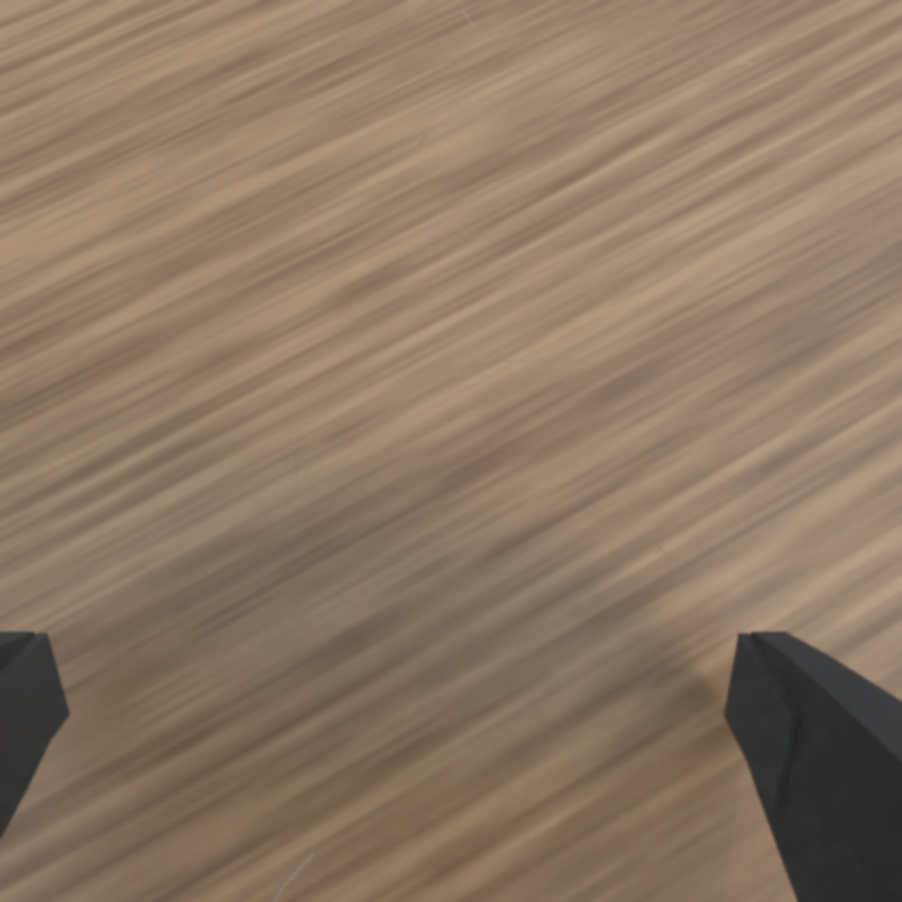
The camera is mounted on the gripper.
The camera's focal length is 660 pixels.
> Gripper needs to go left or right to reach the spot at (543, 49)?
Right
> Find the depth of the spot at (667, 113). Give it in centimeters. No need to be exact.
~13 cm
> how far left or right do the fingers have to go to be in line with the spot at (677, 455)
Give it in centimeters. No need to be exact.
Right by 5 cm
